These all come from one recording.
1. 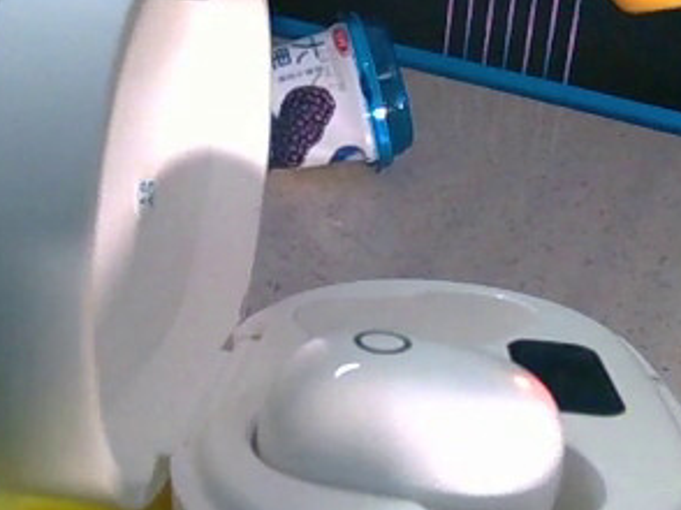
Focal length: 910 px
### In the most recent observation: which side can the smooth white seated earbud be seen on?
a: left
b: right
b

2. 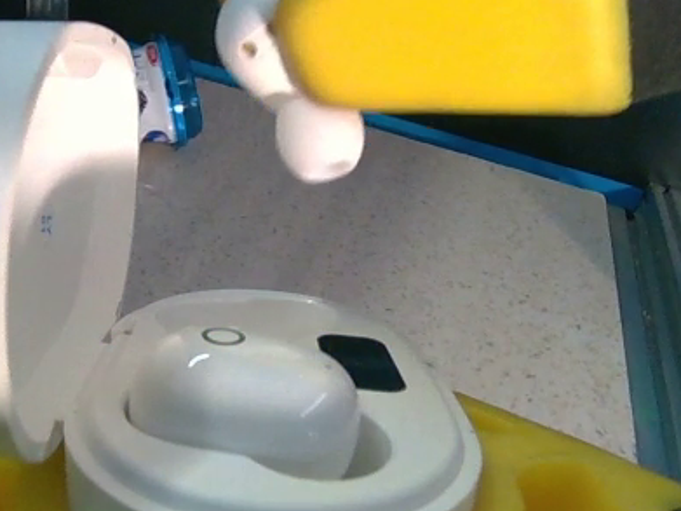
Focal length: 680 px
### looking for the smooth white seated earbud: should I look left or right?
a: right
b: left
b

